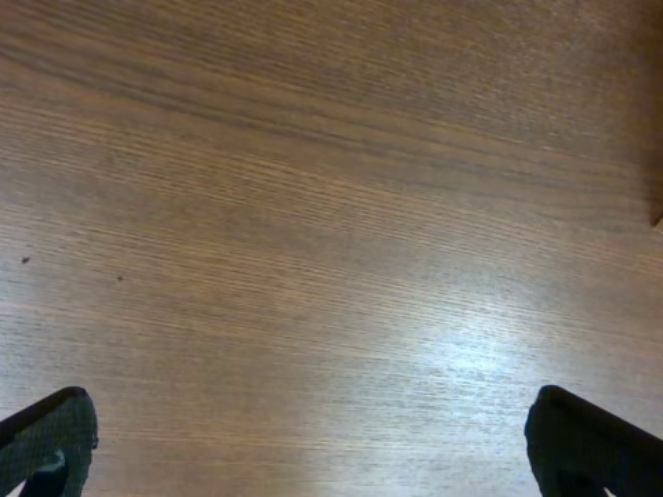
So how far away from us is the spot at (188, 245) in this picture?
=> 21.2 centimetres
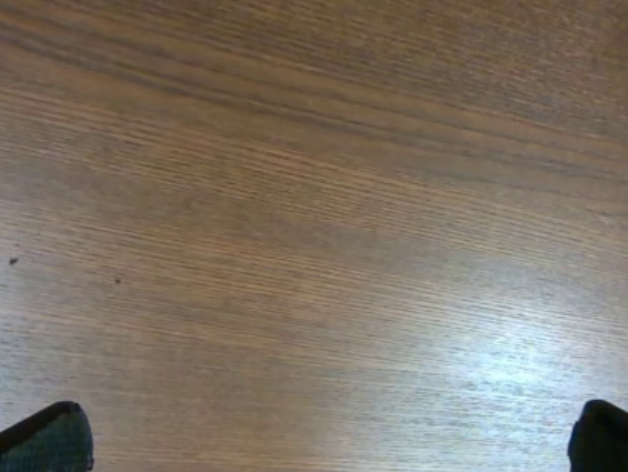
So how far away from us is the spot at (48, 65) in this picture?
=> 18.7 centimetres
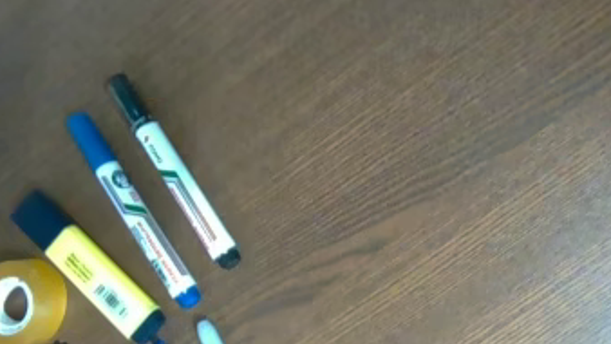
So how far away from us is the spot at (516, 109) in this picture?
=> 32.7 centimetres
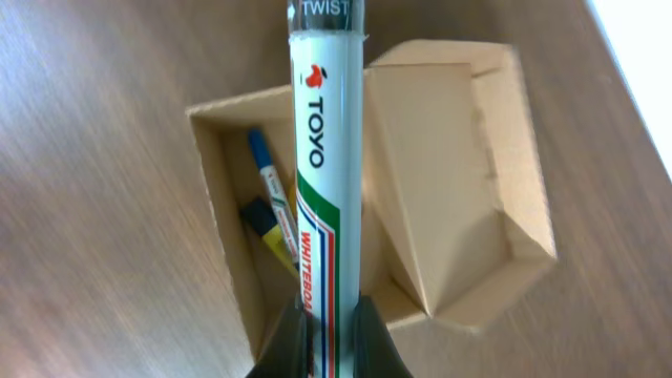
So how far away from us is the spot at (207, 48) in this picture?
=> 32.8 centimetres
